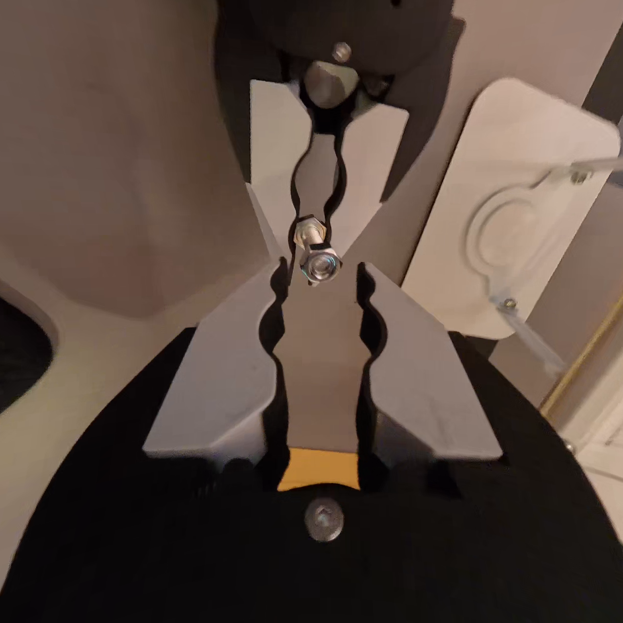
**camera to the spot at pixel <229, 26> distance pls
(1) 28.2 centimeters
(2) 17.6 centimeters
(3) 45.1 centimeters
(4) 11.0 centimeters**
4

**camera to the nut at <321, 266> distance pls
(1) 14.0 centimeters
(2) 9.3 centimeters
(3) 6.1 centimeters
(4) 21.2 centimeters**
1

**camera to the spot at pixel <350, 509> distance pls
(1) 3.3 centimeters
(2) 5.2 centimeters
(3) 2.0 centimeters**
2

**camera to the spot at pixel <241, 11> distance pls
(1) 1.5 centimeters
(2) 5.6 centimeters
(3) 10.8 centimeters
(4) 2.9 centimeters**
3

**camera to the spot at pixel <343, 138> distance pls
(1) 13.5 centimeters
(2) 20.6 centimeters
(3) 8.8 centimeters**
1

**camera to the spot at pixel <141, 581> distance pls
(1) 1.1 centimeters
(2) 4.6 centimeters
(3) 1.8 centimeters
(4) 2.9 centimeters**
2

